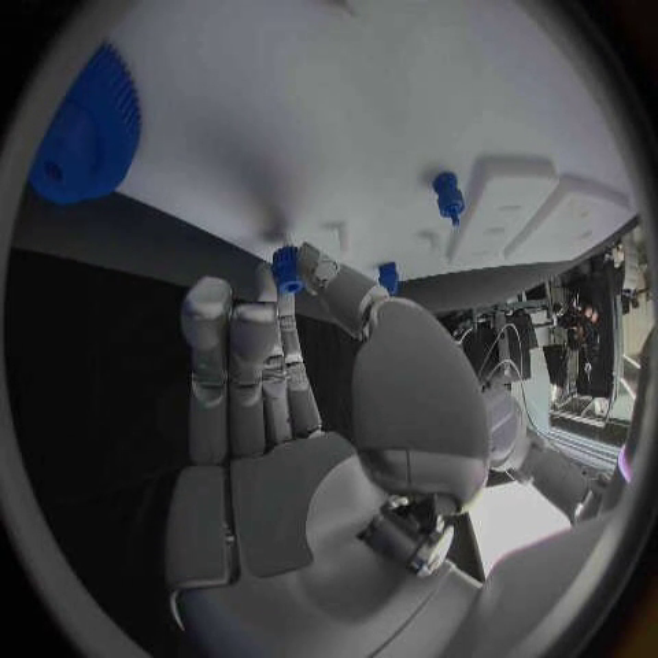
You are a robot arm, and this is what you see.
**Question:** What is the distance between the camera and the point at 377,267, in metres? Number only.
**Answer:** 0.191

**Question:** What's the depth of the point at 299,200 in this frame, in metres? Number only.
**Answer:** 0.094

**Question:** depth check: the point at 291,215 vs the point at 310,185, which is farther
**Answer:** point at 291,215

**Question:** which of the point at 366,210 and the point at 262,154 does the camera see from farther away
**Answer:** point at 366,210

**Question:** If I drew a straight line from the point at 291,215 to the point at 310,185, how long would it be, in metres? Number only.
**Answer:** 0.026

